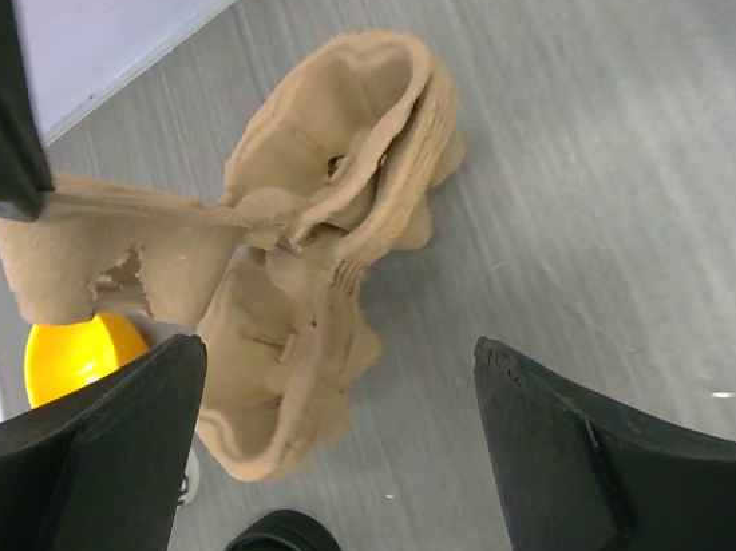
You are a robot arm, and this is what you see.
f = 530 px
### How far back from the lens is the spot at <427, 405>?
0.321m

### Tell which is farther away: the spot at <378, 528> or the spot at <570, 240>.
the spot at <378, 528>

### Compared to the spot at <182, 450>, how much farther from the lens is the spot at <547, 261>?
0.164m

### The spot at <677, 437> from the spot at <182, 450>, distance?
0.106m

### From the spot at <547, 261>, how far is the spot at <378, 528>?
0.198m

